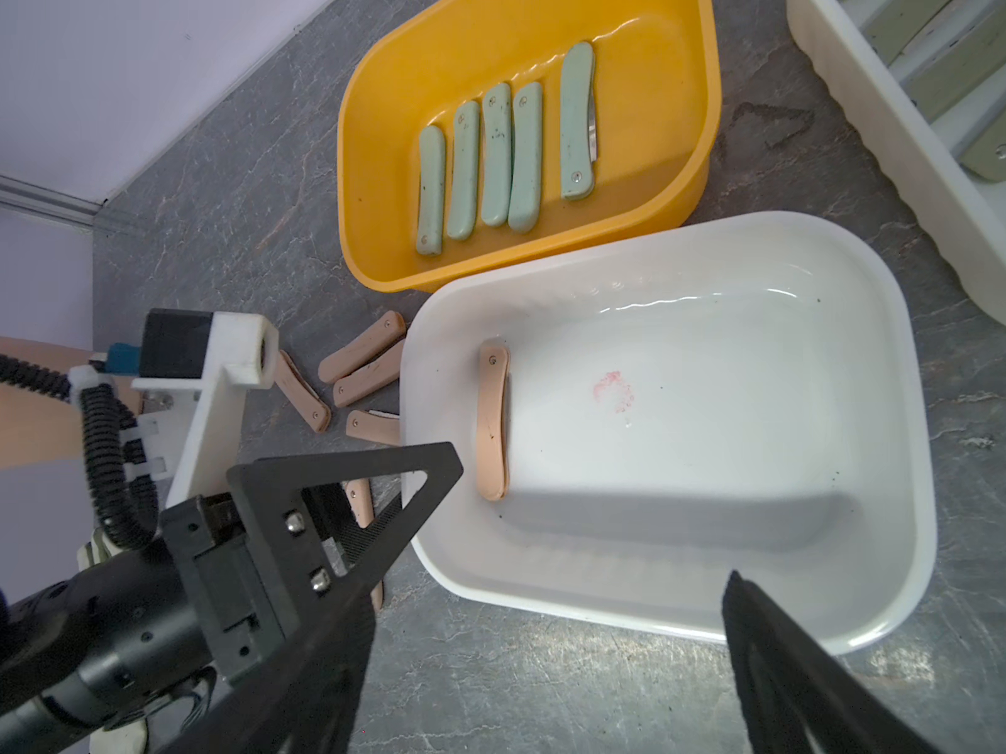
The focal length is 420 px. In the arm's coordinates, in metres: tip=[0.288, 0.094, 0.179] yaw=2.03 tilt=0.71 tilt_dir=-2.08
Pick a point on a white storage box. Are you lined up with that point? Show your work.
White storage box: at (903, 455)
Going straight down, the gripper lands at: (670, 494)
Gap right in the image ≈ 0.095 m
Gap up in the image ≈ 0.028 m
Image right, in the arm's axes = (cos(yaw), sin(yaw)) = (cos(2.03), sin(2.03)) = (-0.443, 0.896)
Image up, in the arm's axes = (-sin(yaw), cos(yaw)) = (-0.896, -0.443)
Move = gap right × image right + gap up × image up = 0.095 × (-0.443, 0.896) + 0.028 × (-0.896, -0.443) = (-0.067, 0.073) m
New position = tip + move = (0.288, 0.094) + (-0.067, 0.073) = (0.221, 0.167) m
Distance to move = √((-0.067)² + 0.073²) = 0.099 m
Lined up (within 0.02 m)? 0.099 ≥ 0.02, so no
